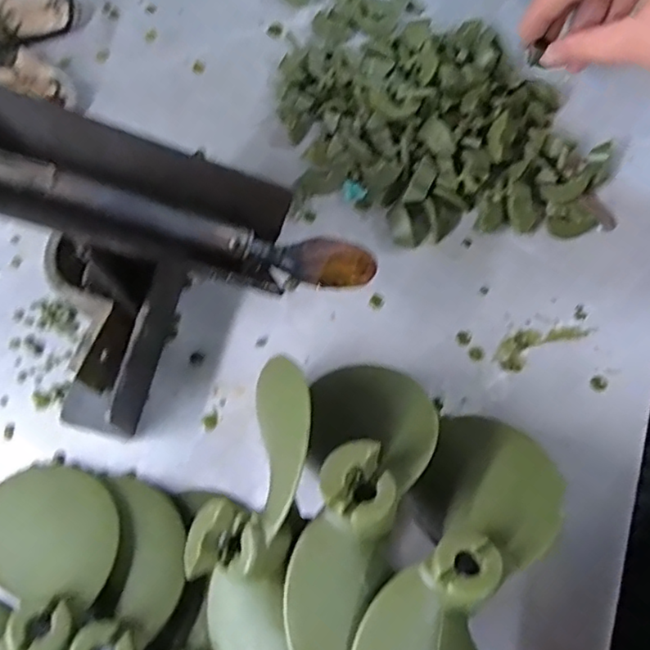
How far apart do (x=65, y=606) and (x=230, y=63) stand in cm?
30.9

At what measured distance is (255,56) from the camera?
37.2cm

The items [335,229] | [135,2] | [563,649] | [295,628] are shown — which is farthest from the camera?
[135,2]

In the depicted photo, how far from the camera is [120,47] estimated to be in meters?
0.377

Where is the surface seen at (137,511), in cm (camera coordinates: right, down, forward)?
(-8.4, 8.4, 26.7)

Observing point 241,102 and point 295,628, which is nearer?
point 295,628

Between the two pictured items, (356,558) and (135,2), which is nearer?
(356,558)

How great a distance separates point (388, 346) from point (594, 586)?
146 mm

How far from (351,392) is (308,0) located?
0.881 ft

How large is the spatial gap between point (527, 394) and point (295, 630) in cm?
16.4

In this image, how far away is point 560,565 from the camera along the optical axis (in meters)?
0.276

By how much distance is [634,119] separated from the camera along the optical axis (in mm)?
352

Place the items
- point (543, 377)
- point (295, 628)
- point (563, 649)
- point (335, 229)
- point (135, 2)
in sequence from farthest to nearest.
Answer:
point (135, 2) > point (335, 229) > point (543, 377) > point (563, 649) > point (295, 628)

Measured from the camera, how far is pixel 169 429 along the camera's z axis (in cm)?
29.8

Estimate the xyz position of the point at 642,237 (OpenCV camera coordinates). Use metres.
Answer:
(0.173, -0.048, 0.330)

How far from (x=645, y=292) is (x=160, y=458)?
0.265 metres

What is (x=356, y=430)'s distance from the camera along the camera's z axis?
0.817 ft

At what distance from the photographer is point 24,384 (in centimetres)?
30.3

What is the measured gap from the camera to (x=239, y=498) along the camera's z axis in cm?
28.4

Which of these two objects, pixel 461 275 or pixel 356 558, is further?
pixel 461 275

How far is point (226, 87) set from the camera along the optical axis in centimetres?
36.6

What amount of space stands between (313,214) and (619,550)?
0.227m

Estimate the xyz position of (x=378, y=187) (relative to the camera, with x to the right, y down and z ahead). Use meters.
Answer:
(0.030, -0.076, 0.334)
